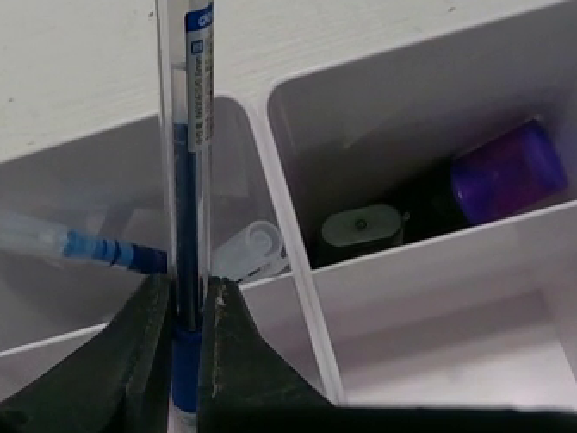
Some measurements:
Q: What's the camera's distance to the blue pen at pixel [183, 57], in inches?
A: It's roughly 4.2 in from the lens.
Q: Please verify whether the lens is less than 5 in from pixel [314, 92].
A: no
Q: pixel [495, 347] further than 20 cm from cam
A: yes
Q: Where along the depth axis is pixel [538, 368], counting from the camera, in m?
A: The camera is 0.273 m from pixel [538, 368].
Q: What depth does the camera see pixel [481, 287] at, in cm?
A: Looks like 25.5 cm.
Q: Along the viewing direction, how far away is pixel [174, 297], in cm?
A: Maybe 13.5 cm.
